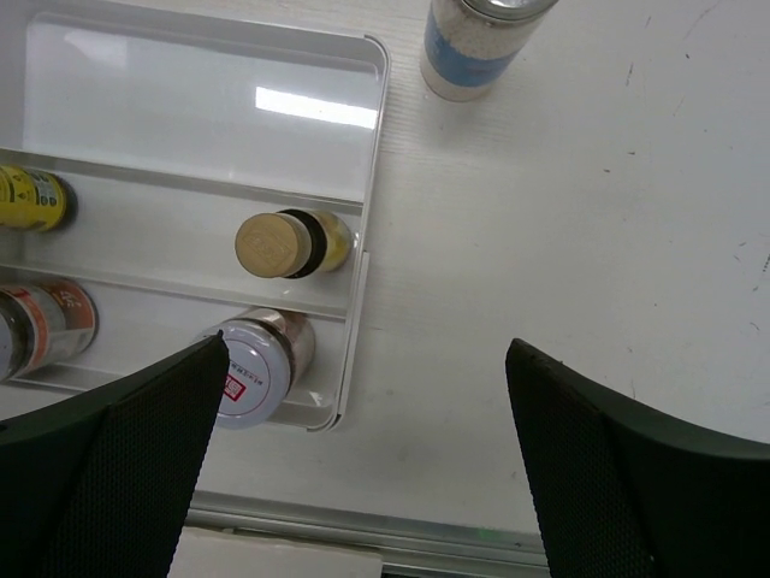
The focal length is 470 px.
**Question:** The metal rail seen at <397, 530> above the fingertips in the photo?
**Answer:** No.

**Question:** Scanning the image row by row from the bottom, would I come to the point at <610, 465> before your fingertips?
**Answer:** Yes.

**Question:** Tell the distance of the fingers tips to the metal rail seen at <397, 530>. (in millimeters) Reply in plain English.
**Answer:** Distance is 303 millimetres.

